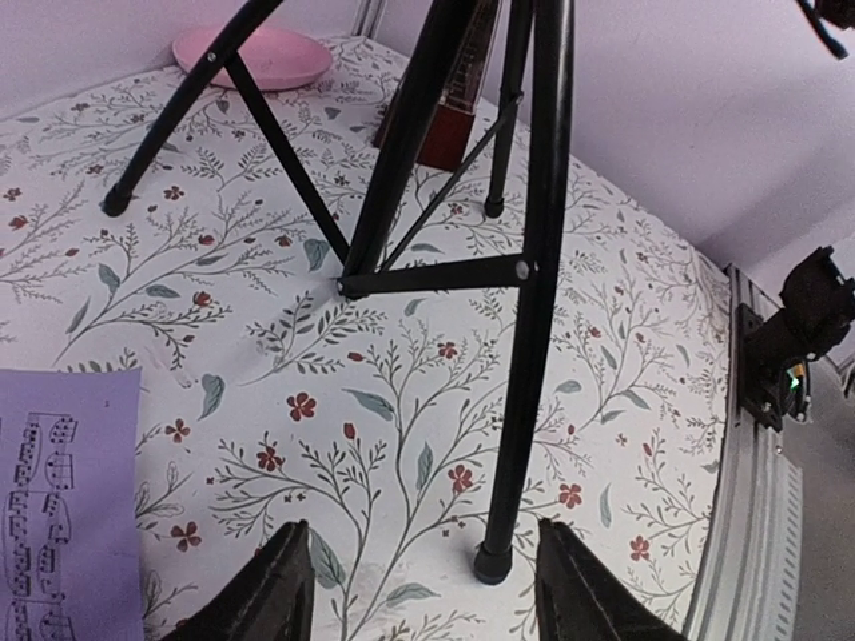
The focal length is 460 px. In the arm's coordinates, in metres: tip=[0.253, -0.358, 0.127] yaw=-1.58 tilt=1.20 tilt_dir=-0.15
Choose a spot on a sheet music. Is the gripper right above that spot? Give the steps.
Sheet music: at (70, 573)
Spot straight below the gripper: (333, 596)
Error right in the image: about -0.122 m
Error up in the image: about -0.017 m (measured parallel to the ground, though from here the point appears above the landing spot)
Image right, in the arm's axes = (cos(yaw), sin(yaw)) = (cos(-1.58), sin(-1.58)) = (-0.009, -1.000)
Image up, in the arm's axes = (-sin(yaw), cos(yaw)) = (1.000, -0.009)
Move = error right * image right + error up * image up = -0.122 * (-0.009, -1.000) + (-0.017) * (1.000, -0.009) = (-0.016, 0.122) m
Goal = tip + move = (0.253, -0.358) + (-0.016, 0.122) = (0.237, -0.236) m
Length of the move = sqrt((-0.016)^2 + 0.122^2) = 0.123 m
Lined up (within 0.02 m)? 0.123 >= 0.02, so no
